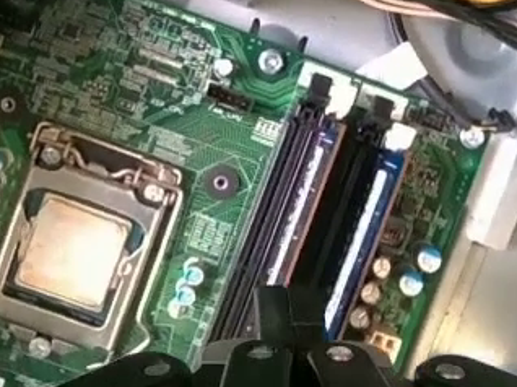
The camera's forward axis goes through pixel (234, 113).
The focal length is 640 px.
Q: Find the CPU socket in the camera frame (x right, y down, z forward) and report its coordinates in cm.
A: (-4.6, 3.5, 21.0)
